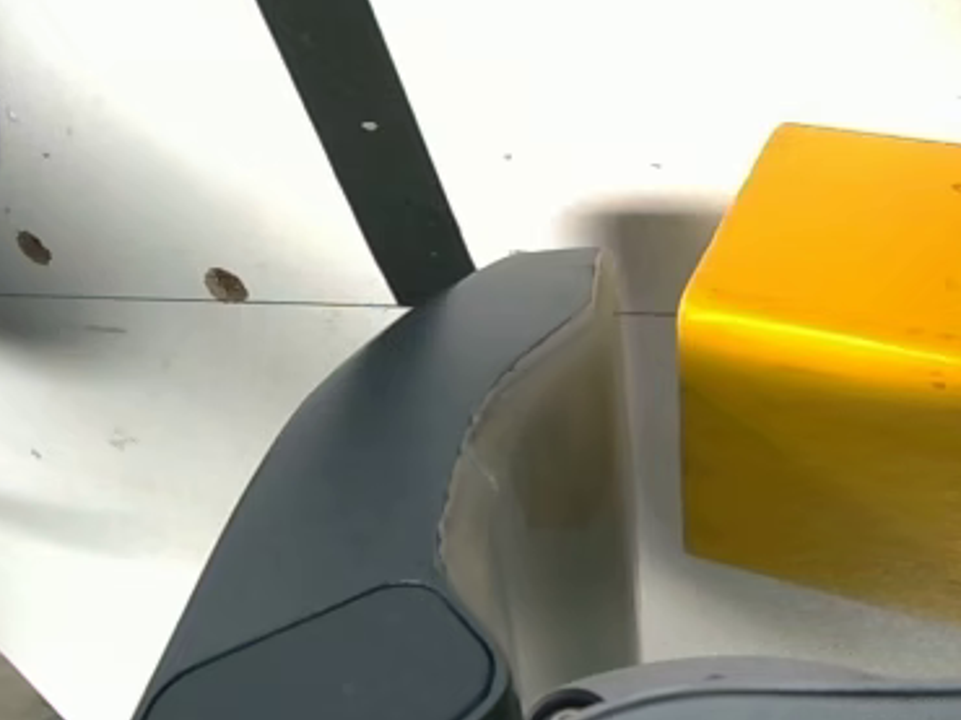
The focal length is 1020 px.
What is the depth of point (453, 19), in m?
0.138
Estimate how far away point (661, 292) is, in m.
0.155
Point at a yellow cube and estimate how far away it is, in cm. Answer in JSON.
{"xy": [892, 323], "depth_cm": 9.8}
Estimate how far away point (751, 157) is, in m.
0.134
